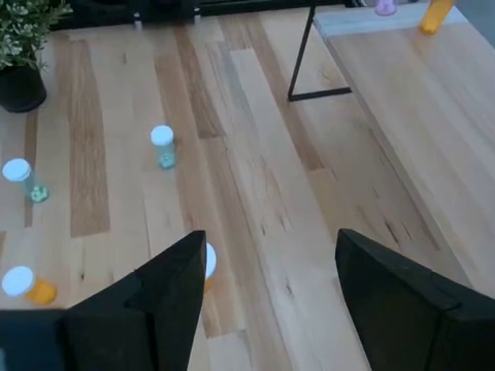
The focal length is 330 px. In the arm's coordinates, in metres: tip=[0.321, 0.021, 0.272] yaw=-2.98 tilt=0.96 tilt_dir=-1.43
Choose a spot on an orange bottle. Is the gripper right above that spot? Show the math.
Orange bottle: at (439, 14)
Spot straight below the gripper: (244, 360)
Offset right in the picture ≈ 0.222 m
Offset up in the picture ≈ 0.340 m
Picture right, in the arm's axes = (cos(yaw), sin(yaw)) = (cos(-2.98), sin(-2.98)) = (-0.987, -0.161)
Picture up, in the arm's axes = (-sin(yaw), cos(yaw)) = (0.161, -0.987)
Move = offset right × picture right + offset up × picture up = 0.222 × (-0.987, -0.161) + 0.340 × (0.161, -0.987) = (-0.164, -0.371) m
Target = tip + move = (0.321, 0.021) + (-0.164, -0.371) = (0.157, -0.350) m
Length of the move = √((-0.164)² + (-0.371)²) = 0.406 m
Lined up (within 0.02 m)? 0.406 ≥ 0.02, so no
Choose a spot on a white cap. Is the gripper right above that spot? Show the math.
White cap: at (18, 281)
Spot straight below the gripper: (244, 360)
Offset right in the picture ≈ -0.212 m
Offset up in the picture ≈ 0.053 m
Picture right, in the arm's axes = (cos(yaw), sin(yaw)) = (cos(-2.98), sin(-2.98)) = (-0.987, -0.161)
Picture up, in the arm's axes = (-sin(yaw), cos(yaw)) = (0.161, -0.987)
Move = offset right × picture right + offset up × picture up = -0.212 × (-0.987, -0.161) + 0.053 × (0.161, -0.987) = (0.218, -0.018) m
Target = tip + move = (0.321, 0.021) + (0.218, -0.018) = (0.539, 0.003) m
Length of the move = √(0.218² + (-0.018)²) = 0.219 m
Lined up (within 0.02 m)? 0.219 ≥ 0.02, so no
